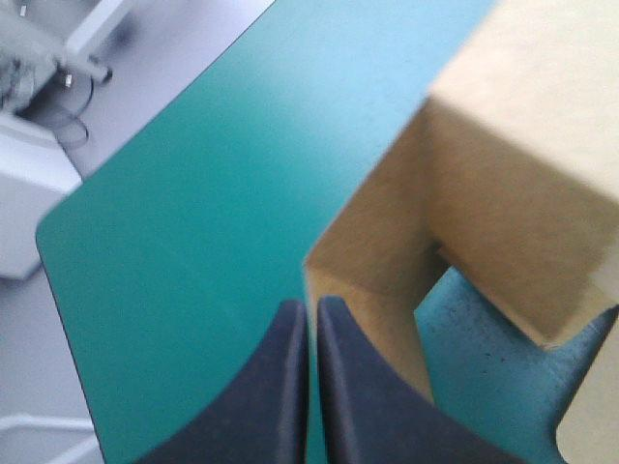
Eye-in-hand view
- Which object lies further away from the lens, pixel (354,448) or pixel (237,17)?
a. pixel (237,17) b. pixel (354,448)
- a
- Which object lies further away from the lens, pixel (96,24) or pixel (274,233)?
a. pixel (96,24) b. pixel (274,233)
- a
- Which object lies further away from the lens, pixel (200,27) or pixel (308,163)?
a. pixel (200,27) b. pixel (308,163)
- a
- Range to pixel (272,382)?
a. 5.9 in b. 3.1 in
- b
